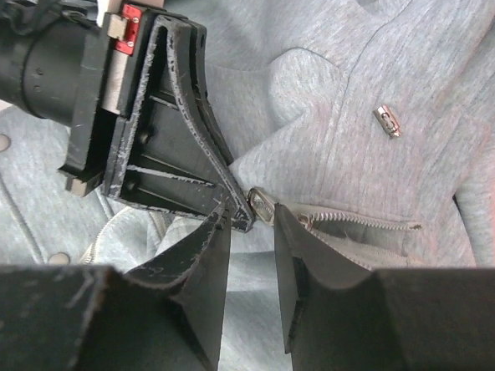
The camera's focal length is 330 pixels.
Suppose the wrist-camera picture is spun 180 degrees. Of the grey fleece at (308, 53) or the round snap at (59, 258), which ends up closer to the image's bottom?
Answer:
the grey fleece
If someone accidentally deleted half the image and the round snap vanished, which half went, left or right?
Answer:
left
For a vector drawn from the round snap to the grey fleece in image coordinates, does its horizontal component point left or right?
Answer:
right
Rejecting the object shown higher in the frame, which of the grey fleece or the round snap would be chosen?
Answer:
the round snap
